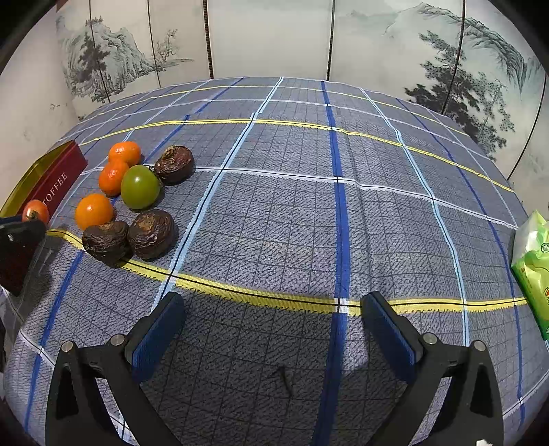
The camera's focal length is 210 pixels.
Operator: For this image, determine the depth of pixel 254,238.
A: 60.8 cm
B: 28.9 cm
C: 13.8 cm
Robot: C
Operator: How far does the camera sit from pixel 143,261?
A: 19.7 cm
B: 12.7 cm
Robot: B
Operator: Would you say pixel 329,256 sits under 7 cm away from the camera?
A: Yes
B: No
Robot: B
